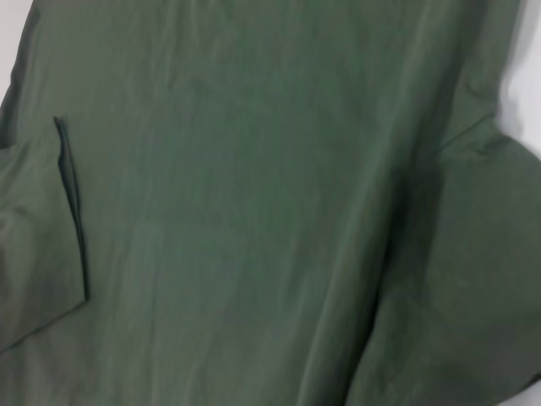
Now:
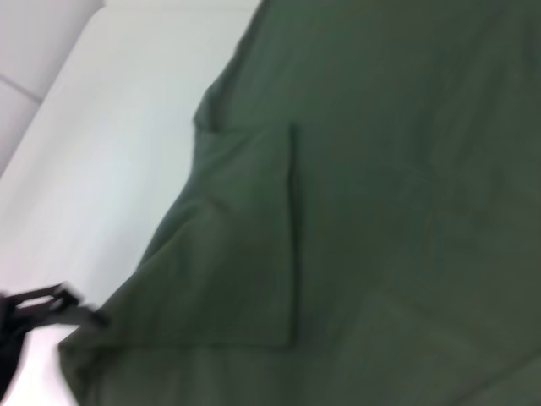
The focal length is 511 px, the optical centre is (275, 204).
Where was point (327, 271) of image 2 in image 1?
[101, 222]
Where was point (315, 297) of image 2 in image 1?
[97, 249]
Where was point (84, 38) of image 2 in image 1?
out of view
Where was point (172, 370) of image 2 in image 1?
[9, 373]
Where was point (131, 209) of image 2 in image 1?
out of view
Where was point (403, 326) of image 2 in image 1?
[157, 236]
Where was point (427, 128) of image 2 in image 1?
[145, 69]
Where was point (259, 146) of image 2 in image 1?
[38, 145]
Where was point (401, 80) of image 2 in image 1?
[124, 40]
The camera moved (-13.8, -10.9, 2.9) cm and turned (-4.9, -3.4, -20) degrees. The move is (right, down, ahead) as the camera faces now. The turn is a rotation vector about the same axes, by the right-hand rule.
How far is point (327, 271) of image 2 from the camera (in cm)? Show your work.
Same point in image 1: (101, 222)
Lens distortion: small
With the camera's turn undone = (101, 222) rotated by (4.9, 3.4, 20) degrees = (145, 125)
Disparity in x = 145 - 327 = -182 px
Pixels from centre = 145 - 275 = -130 px
Depth = (focal length * move right - pixels from centre * move ahead) / disparity = (511 * (-13.8) - (-130) * 2.9) / (-182) = (-7051.8 - (-377)) / (-182) = -6674.8 / (-182) = 36.7 cm
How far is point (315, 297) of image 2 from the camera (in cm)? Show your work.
Same point in image 1: (97, 249)
Lens distortion: small
With the camera's turn undone = (97, 249) rotated by (4.9, 3.4, 20) degrees = (133, 148)
Disparity in x = 133 - 315 = -182 px
Pixels from centre = 133 - 275 = -142 px
Depth = (focal length * move right - pixels from centre * move ahead) / disparity = (511 * (-13.8) - (-142) * 2.9) / (-182) = (-7051.8 - (-411.8)) / (-182) = -6640 / (-182) = 36.5 cm
